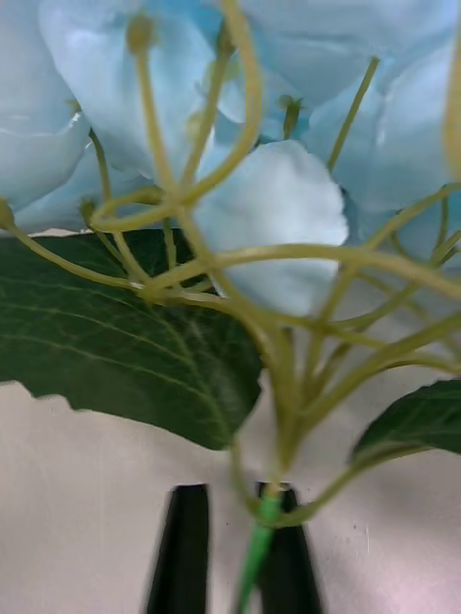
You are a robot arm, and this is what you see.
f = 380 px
Q1. Can you tell how far pixel (444, 474) is from the camera? Use a full sentence.
A1. The range from the camera to pixel (444, 474) is 0.098 metres.

Q2. what is distance of pixel (234, 572) to the camera
Use a full sentence.
A2. The camera sees pixel (234, 572) at a depth of 0.112 metres.

Q3. What distance is pixel (405, 595) from the camera at? Use a full sentence.
A3. Pixel (405, 595) is at a depth of 0.098 metres.

Q4. Quick check: how far is pixel (234, 572) from pixel (423, 491)? Use a full sentence.
A4. Pixel (423, 491) lies at a distance from pixel (234, 572) of about 0.059 metres.

Q5. distance camera pixel (360, 491)
Use a full sentence.
A5. Relative to the camera, pixel (360, 491) sits at a depth of 0.103 metres.

Q6. Looking at this photo, what's the depth of pixel (343, 442)? Use a full sentence.
A6. Pixel (343, 442) has a depth from the camera of 0.106 metres.

Q7. How far into the scene is pixel (423, 491), counting from the camera? Use a full sentence.
A7. The depth at pixel (423, 491) is 0.099 metres.

